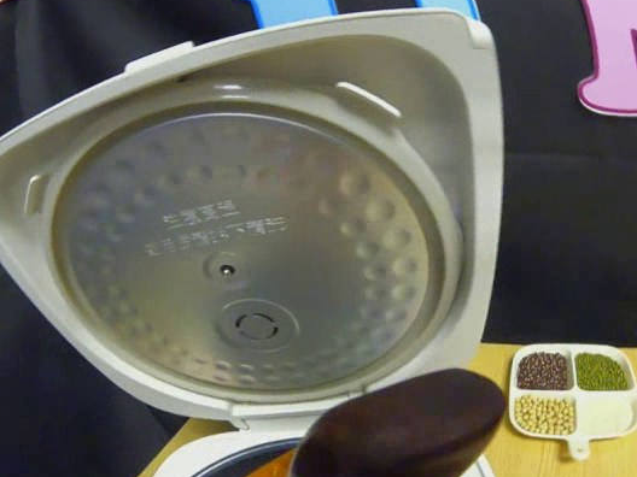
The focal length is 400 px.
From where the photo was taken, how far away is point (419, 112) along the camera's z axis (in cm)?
12.1

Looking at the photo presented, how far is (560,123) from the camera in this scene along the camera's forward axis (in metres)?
0.406

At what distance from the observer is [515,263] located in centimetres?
50.8

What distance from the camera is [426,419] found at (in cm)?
6.4

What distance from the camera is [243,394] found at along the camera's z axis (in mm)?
225

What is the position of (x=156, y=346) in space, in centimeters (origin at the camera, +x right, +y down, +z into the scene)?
(-9.4, 6.8, 20.2)

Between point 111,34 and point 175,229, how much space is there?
2.176ft

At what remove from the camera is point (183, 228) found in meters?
0.154

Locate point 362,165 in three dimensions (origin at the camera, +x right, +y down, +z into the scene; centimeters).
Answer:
(1.5, -2.9, 13.4)

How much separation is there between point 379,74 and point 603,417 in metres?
0.435

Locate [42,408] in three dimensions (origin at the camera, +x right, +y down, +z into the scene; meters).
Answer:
(-0.696, 0.451, 0.698)

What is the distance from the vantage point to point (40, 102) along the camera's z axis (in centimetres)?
63.9

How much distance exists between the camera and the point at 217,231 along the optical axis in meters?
0.155

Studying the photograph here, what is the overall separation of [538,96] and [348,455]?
0.501 m

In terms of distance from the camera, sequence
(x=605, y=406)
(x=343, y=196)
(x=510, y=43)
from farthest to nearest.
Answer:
1. (x=510, y=43)
2. (x=605, y=406)
3. (x=343, y=196)

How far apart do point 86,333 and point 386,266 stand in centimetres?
17.4

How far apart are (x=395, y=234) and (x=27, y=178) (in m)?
0.157

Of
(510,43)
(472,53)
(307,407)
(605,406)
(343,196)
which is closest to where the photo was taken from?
(472,53)

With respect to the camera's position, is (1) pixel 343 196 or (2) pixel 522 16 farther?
(2) pixel 522 16

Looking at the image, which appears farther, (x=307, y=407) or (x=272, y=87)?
(x=307, y=407)

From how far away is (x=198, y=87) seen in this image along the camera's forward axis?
0.115m

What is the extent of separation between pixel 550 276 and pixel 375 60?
51.6cm

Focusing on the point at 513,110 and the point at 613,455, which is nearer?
the point at 613,455
